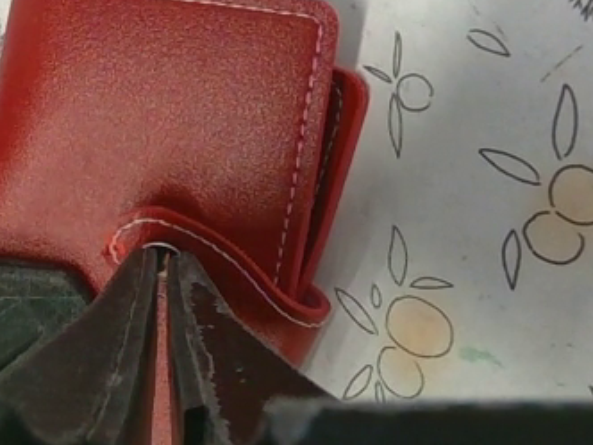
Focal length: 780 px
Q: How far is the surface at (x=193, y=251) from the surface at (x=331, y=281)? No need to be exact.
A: Approximately 1 in.
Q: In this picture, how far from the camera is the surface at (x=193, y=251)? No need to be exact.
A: Approximately 6 in.
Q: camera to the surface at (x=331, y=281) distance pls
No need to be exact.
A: Approximately 6 in.
